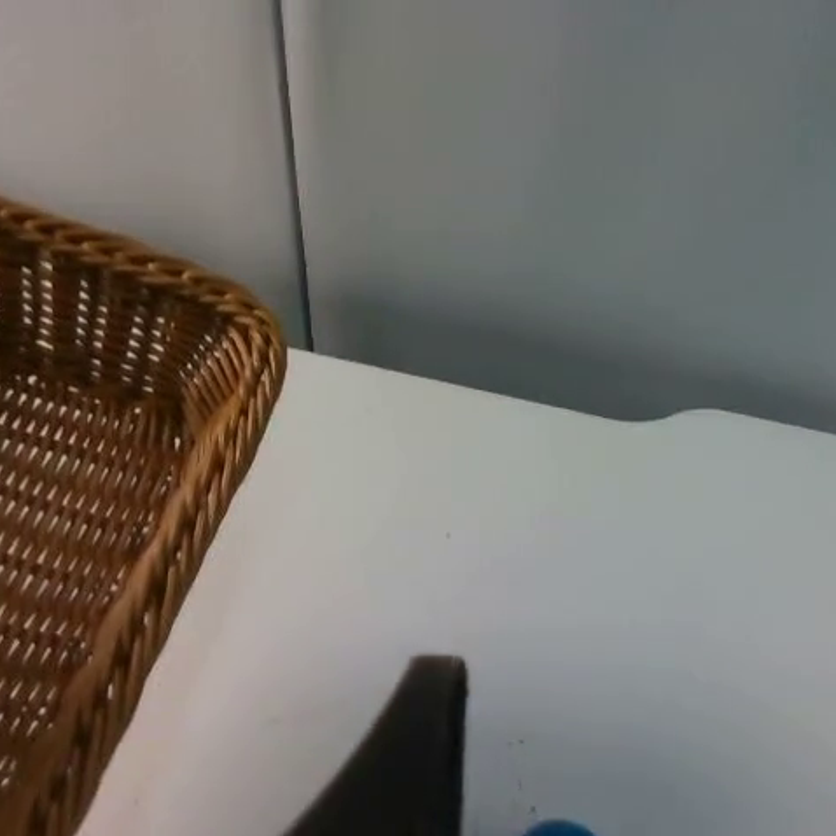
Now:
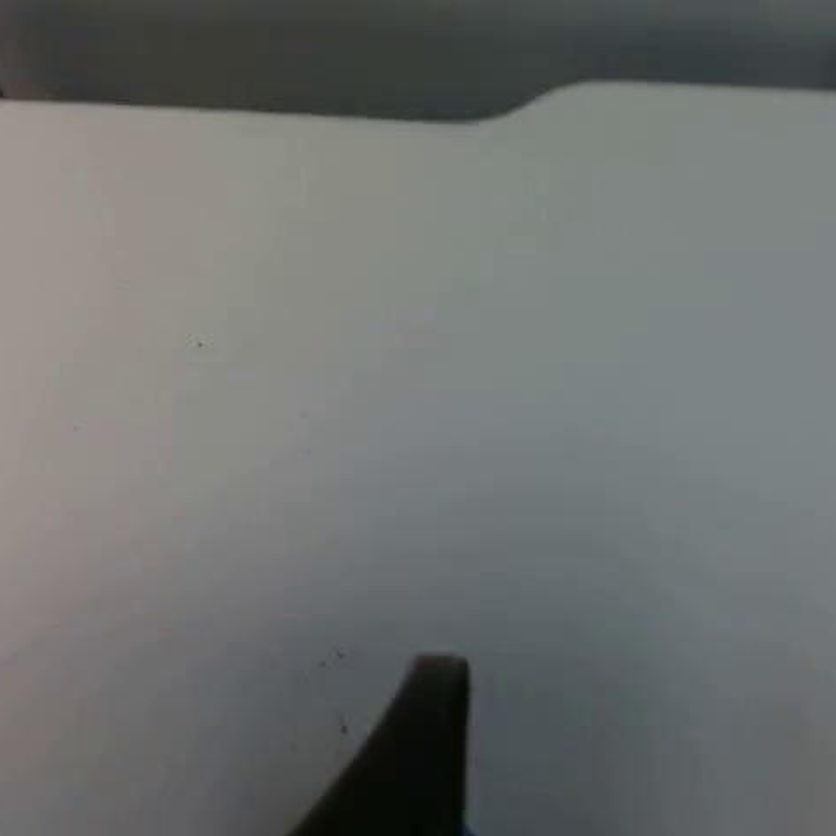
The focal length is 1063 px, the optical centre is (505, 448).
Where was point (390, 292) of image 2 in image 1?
[567, 522]
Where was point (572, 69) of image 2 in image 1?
[696, 397]
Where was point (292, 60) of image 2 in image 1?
[508, 362]
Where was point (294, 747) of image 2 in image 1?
[490, 789]
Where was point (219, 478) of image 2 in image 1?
[452, 619]
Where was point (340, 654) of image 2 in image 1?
[521, 739]
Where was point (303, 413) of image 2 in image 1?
[507, 588]
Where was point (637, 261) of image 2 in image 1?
[731, 529]
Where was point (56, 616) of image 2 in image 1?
[350, 684]
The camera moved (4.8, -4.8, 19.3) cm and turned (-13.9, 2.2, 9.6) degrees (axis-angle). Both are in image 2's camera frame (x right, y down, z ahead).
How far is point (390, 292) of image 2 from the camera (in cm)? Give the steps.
Match in image 1: (567, 522)
Lens distortion: small
With the camera's turn undone = (567, 522) rotated by (13.9, -2.2, -9.6) degrees = (516, 255)
Parallax in x = 516 - 390 = 126 px
Pixels from centre = 516 - 505 = 11 px
Depth = (focal length * move right - pixels from centre * move ahead) / parallax = (1063 * 4.8 - 11 * 19.3) / 126 = (5102.4 - 212.3) / 126 = 4890.1 / 126 = 38.8 cm
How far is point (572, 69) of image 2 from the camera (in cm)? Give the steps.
Match in image 1: (696, 397)
Lens distortion: small
With the camera's turn undone = (696, 397) rotated by (13.9, -2.2, -9.6) degrees = (628, 103)
Parallax in x = 628 - 572 = 56 px
Pixels from centre = 628 - 505 = 123 px
Depth = (focal length * move right - pixels from centre * move ahead) / parallax = (1063 * 4.8 - 123 * 19.3) / 56 = (5102.4 - 2373.9) / 56 = 2728.5 / 56 = 48.7 cm
